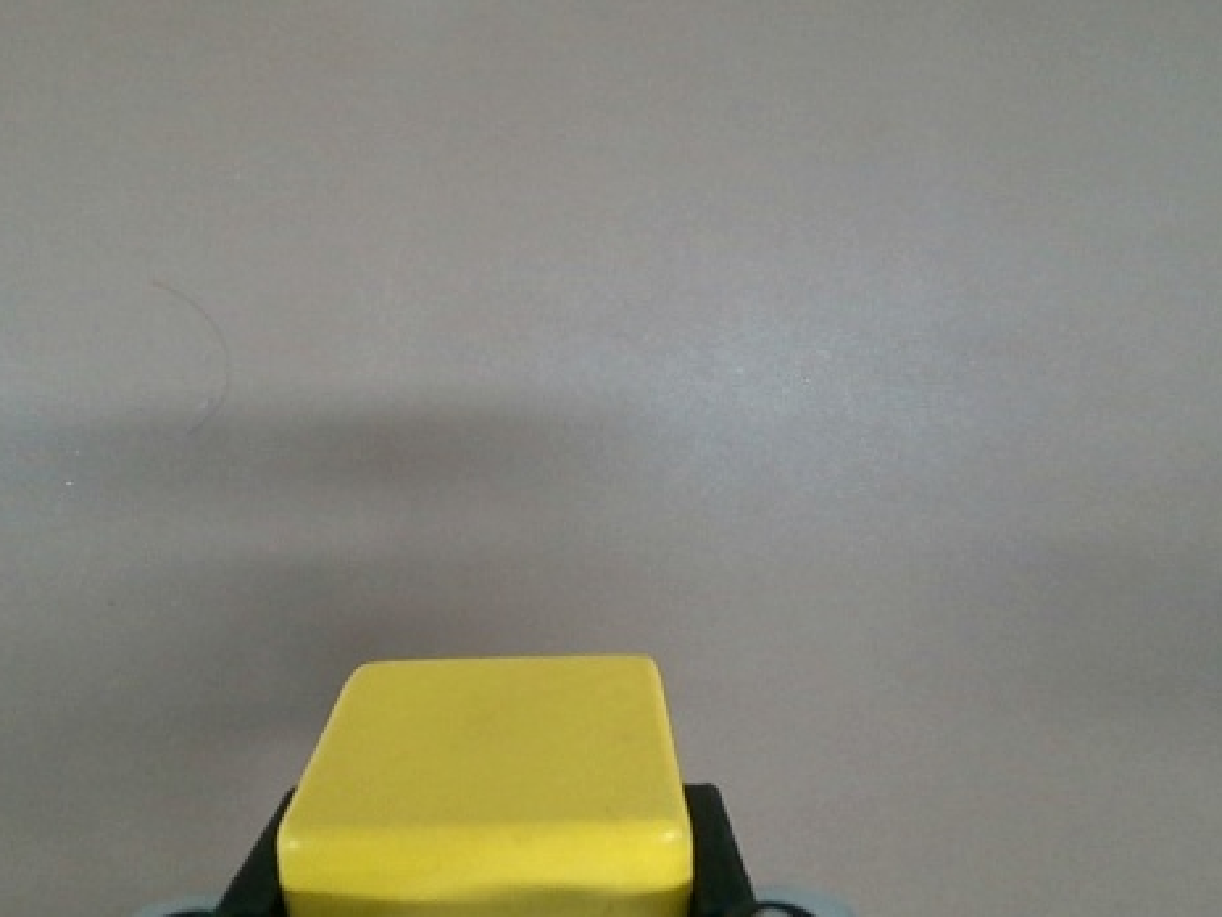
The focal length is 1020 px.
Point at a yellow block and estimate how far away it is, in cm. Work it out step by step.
Location: (488, 839)
Opposite edges: (280, 873), (693, 873)
Span in the image = 693 - 280 = 413 px
Actual span ≈ 4.9 cm
Distance = focal length * actual span / span in the image = 1020 * 4.9 / 413 = 12.1 cm
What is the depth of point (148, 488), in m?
0.374
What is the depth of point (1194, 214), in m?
0.363
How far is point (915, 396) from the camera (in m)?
0.367
